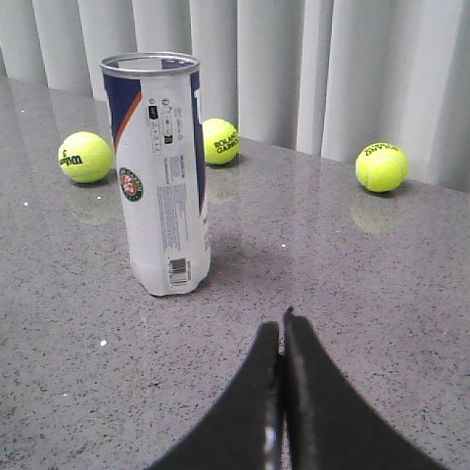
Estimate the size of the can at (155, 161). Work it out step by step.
Physical span ≈ 21.2 cm
Edges: (149, 53), (164, 295)
Span in the image = √((164 - 149)² + (295 - 53)²) = 242 px
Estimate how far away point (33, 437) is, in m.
0.322
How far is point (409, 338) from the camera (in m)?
0.414
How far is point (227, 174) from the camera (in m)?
0.694
